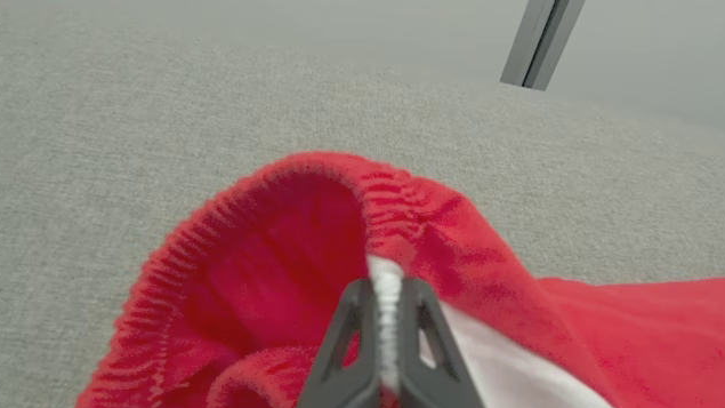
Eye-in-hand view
Does this frame include the garment? Yes
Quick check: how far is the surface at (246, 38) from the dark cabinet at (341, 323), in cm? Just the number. Can't see any dark cabinet
How far is the surface at (715, 215) from where the picture was taken, in cm? Just the number. 28.0
